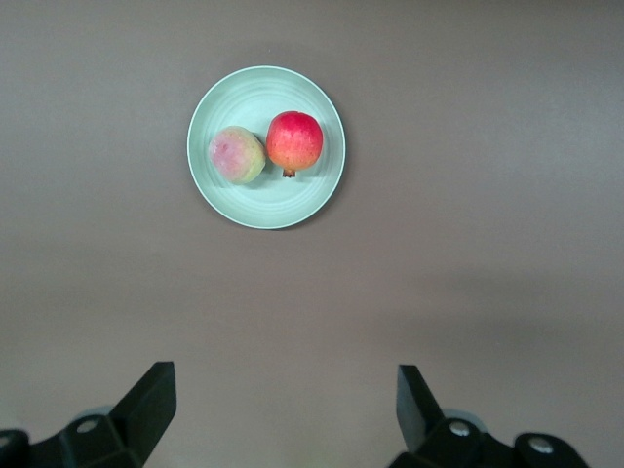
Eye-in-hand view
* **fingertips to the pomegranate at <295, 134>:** 36.5 centimeters
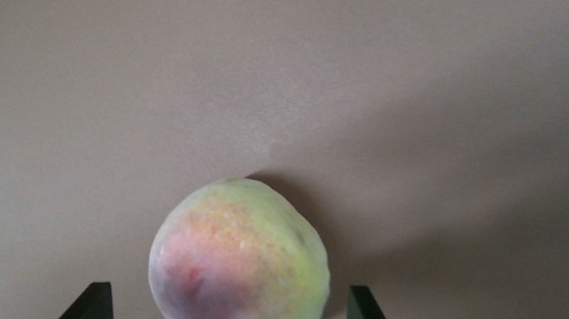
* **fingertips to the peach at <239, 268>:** 2.5 centimeters
